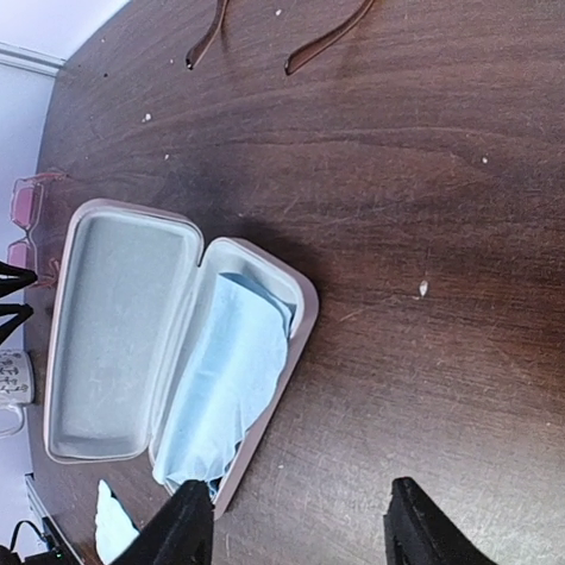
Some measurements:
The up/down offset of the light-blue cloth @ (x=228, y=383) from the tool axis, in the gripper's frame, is 4 centimeters down.
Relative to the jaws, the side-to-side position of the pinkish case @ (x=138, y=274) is 8 centimeters to the left.
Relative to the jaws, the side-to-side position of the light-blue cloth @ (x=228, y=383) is 3 centimeters to the left.
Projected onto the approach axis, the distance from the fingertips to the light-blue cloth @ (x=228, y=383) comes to 10 centimeters.
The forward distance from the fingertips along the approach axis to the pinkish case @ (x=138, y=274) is 11 centimeters.
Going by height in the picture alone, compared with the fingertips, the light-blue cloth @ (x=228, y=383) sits higher.
